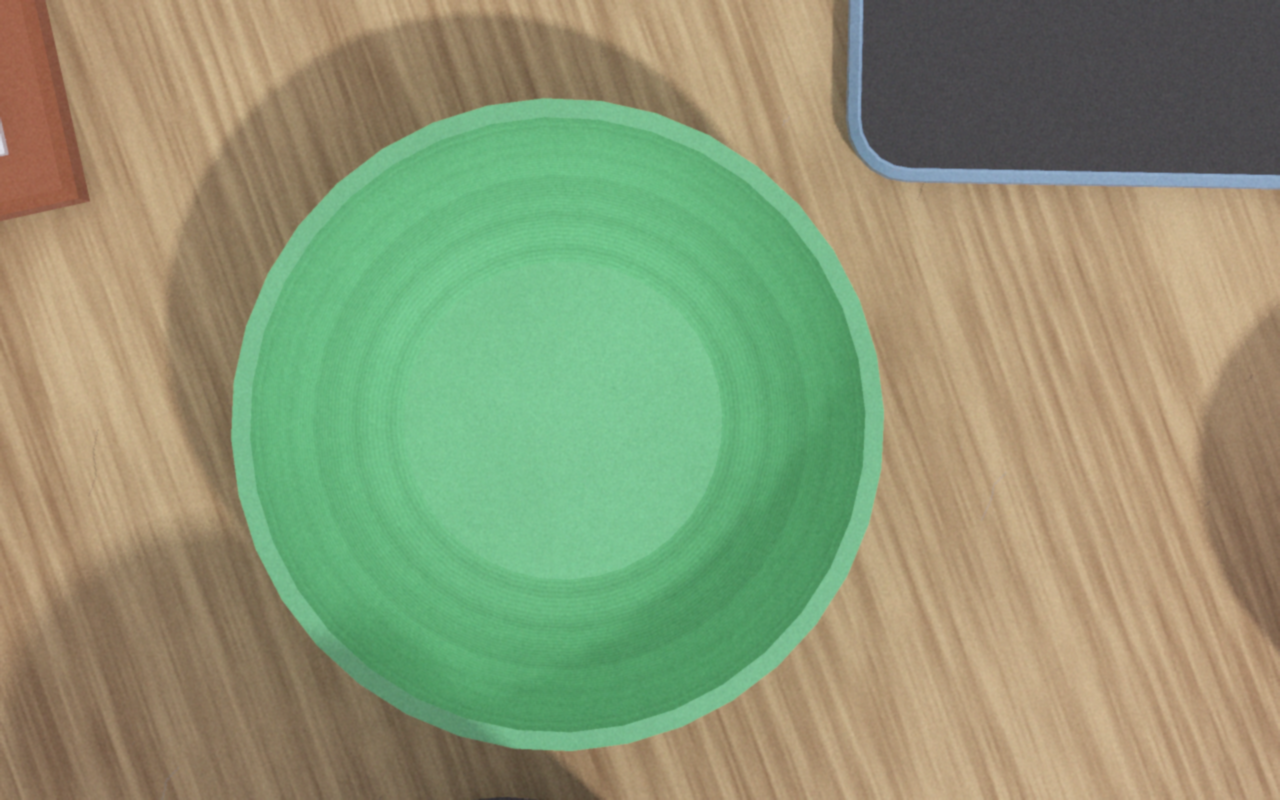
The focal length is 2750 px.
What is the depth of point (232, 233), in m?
0.476
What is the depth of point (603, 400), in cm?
47.3
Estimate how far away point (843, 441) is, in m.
0.450
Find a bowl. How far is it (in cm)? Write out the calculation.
Pixel: (557, 424)
Endpoints: (240, 354), (874, 495)
Span in the image = √((874 − 240)² + (495 − 354)²) = 649 px
Real span ≈ 10.5 cm
Distance = focal length × real span / span in the image = 2750 × 10.5 / 649 = 44.5 cm
